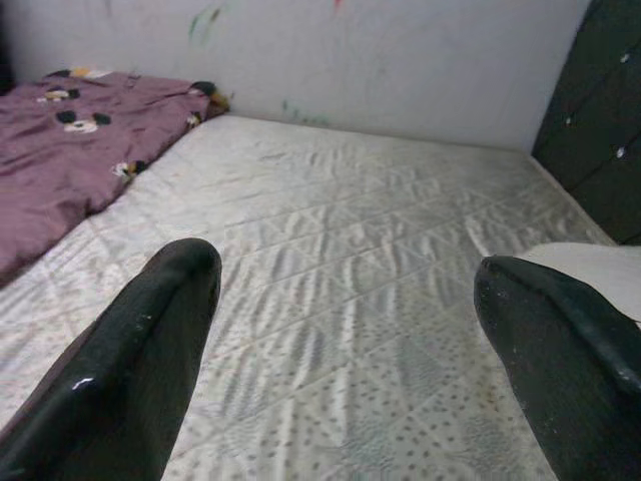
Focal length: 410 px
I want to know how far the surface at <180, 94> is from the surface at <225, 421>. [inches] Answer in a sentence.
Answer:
The surface at <225, 421> lies at a distance from the surface at <180, 94> of about 43.6 inches.
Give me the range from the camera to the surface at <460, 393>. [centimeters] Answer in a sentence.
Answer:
From the lens, the surface at <460, 393> is about 52.0 centimeters away.
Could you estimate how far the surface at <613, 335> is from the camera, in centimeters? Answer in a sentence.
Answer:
The depth of the surface at <613, 335> is 6.3 centimeters.
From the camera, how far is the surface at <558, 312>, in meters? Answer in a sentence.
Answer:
The distance between the lens and the surface at <558, 312> is 0.071 meters.
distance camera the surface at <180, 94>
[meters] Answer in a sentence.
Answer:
From the viewpoint of this photo, the surface at <180, 94> is 1.273 meters away.
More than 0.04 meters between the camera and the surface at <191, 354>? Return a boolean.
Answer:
True
